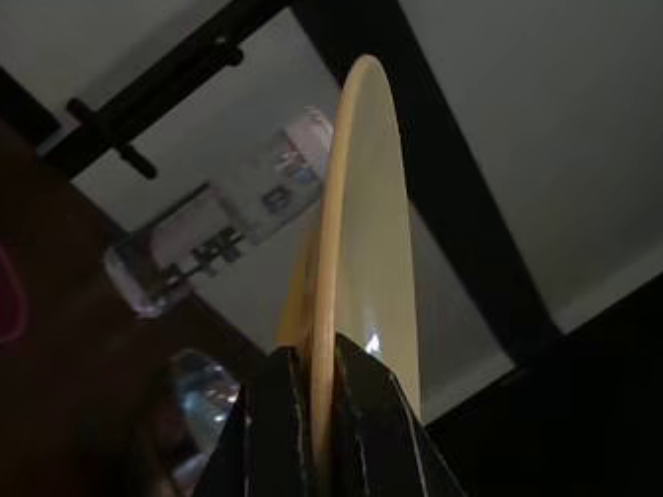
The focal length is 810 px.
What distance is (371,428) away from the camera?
87 millimetres

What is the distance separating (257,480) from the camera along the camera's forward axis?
0.264 ft

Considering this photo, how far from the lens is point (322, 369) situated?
99mm

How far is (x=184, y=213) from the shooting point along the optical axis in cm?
68.0

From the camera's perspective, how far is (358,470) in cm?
8.2

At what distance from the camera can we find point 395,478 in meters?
0.081

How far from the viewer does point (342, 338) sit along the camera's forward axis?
0.105 m

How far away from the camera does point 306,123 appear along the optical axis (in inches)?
27.07

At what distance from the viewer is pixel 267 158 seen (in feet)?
2.221
